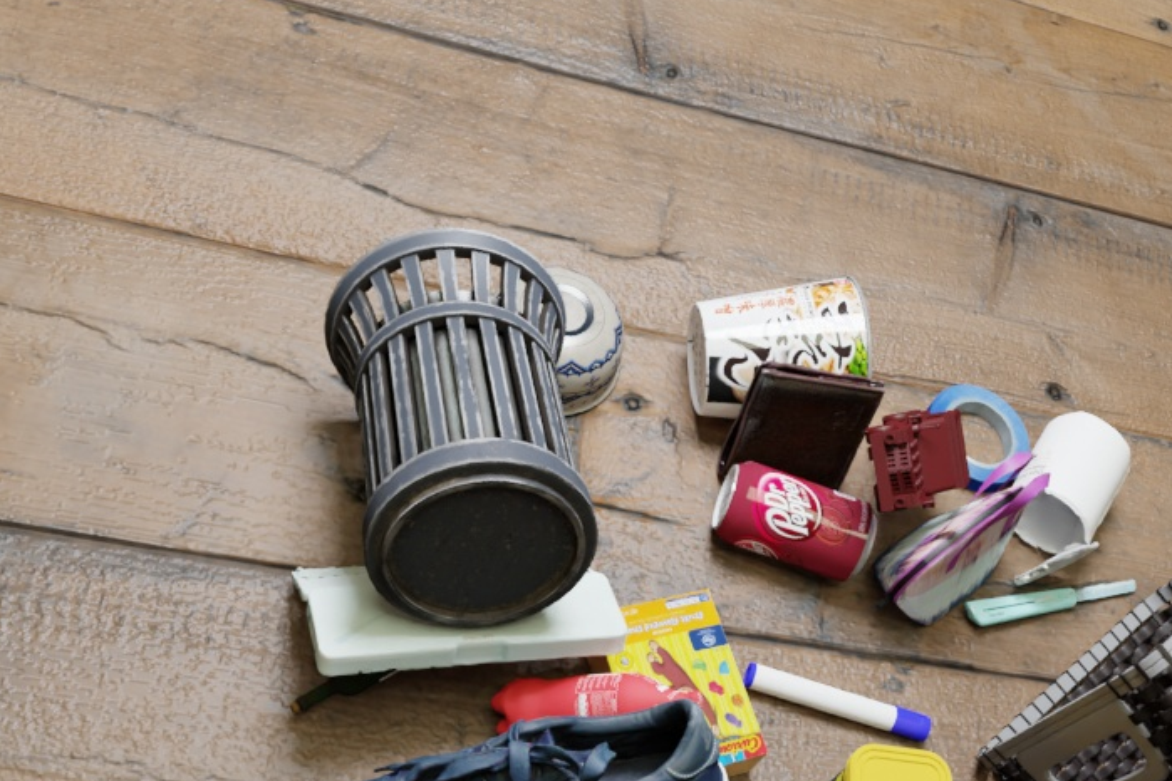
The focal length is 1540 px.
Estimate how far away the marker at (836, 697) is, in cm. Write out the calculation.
Opposite edges: (743, 672), (930, 731)
Physical size across the line of sight ≈ 14.3 cm
Size in pixels = √((930 - 743)² + (731 - 672)²) = 196 px
Distance from the camera = focal length × physical size / size in pixels = 1540 × 14.3 / 196 = 112.4 cm
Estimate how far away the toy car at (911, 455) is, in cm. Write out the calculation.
Opposite edges: (910, 410), (925, 508)
Physical size across the line of sight ≈ 7.4 cm
Size in pixels = √((925 - 910)² + (508 - 410)²) = 99 px
Distance from the camera = focal length × physical size / size in pixels = 1540 × 7.4 / 99 = 115.1 cm
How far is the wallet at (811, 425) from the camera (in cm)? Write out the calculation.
Opposite edges: (735, 419), (863, 440)
Physical size across the line of sight ≈ 9.8 cm
Size in pixels = √((863 - 735)² + (440 - 419)²) = 130 px
Distance from the camera = focal length × physical size / size in pixels = 1540 × 9.8 / 130 = 116.1 cm
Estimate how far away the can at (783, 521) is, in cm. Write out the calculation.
Opposite edges: (717, 495), (873, 548)
Physical size across the line of sight ≈ 12.3 cm
Size in pixels = √((873 - 717)² + (548 - 495)²) = 165 px
Distance from the camera = focal length × physical size / size in pixels = 1540 × 12.3 / 165 = 114.8 cm
